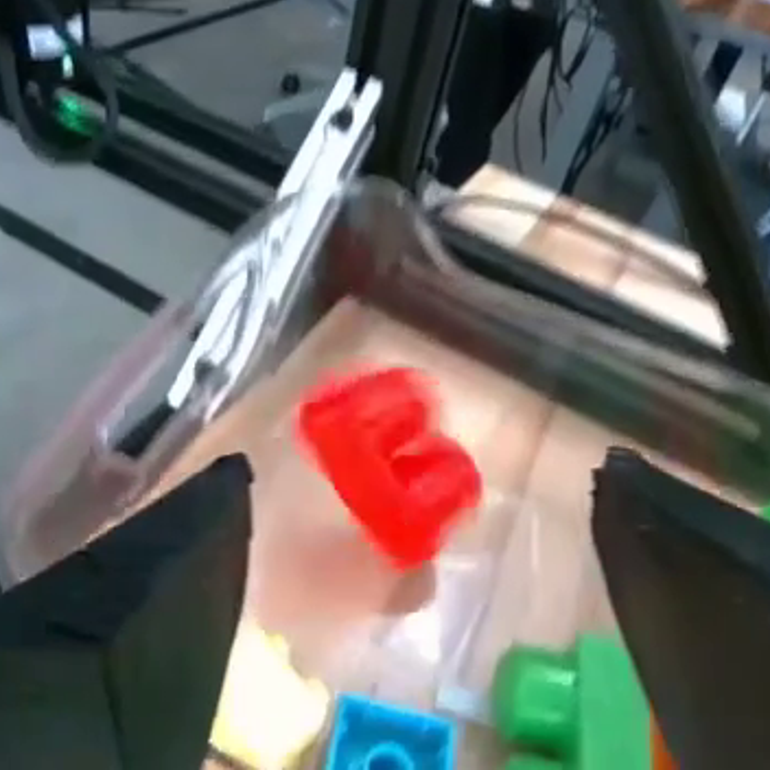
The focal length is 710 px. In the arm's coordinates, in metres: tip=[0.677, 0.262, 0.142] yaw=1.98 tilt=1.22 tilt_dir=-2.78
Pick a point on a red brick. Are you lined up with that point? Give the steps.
Red brick: at (388, 464)
Going straight down, the gripper lands: below the image
Error right in the image ~ 0.008 m
Error up in the image ~ 0.085 m
Image right, in the arm's axes = (cos(yaw), sin(yaw)) = (cos(1.98), sin(1.98)) = (-0.398, 0.917)
Image up, in the arm's axes = (-sin(yaw), cos(yaw)) = (-0.917, -0.398)
Move = error right * image right + error up * image up = 0.008 * (-0.398, 0.917) + 0.085 * (-0.917, -0.398) = (-0.081, -0.026) m
Target = tip + move = (0.677, 0.262) + (-0.081, -0.026) = (0.596, 0.236) m
Length of the move = sqrt((-0.081)**2 + (-0.026)**2) = 0.085 m
Lined up (within 0.02 m)? 0.085 >= 0.02, so no
